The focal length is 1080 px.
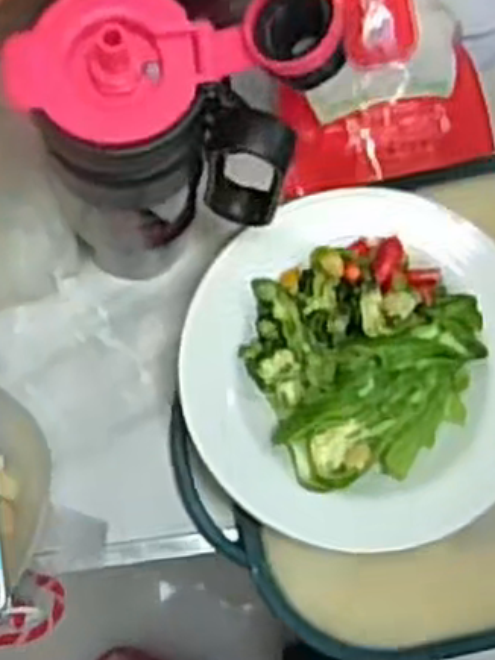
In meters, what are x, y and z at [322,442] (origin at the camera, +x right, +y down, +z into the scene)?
(0.045, 0.067, 0.641)

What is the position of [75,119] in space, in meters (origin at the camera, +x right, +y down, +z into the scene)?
(-0.076, -0.092, 0.490)

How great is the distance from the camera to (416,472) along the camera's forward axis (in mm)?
654

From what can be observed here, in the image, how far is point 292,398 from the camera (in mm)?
655

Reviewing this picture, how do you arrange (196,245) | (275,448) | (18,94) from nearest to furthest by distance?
(18,94) → (275,448) → (196,245)

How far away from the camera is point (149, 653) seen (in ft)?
4.387

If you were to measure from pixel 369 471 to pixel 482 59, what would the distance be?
284mm

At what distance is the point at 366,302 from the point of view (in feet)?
2.124

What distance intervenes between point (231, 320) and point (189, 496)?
0.115 meters

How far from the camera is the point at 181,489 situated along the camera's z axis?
675mm

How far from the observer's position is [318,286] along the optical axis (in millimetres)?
652

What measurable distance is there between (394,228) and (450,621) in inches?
9.73

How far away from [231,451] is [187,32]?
0.792 ft

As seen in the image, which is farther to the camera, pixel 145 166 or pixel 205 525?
pixel 205 525

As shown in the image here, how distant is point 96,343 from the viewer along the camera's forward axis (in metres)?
0.700

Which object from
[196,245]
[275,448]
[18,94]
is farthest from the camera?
[196,245]

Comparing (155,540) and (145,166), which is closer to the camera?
(145,166)

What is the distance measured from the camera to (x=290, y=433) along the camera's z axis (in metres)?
0.647

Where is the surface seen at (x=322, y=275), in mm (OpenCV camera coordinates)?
(44, -31, 656)

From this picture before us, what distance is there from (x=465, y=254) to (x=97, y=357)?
23.8cm

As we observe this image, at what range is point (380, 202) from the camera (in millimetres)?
672

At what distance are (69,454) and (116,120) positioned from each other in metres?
0.265
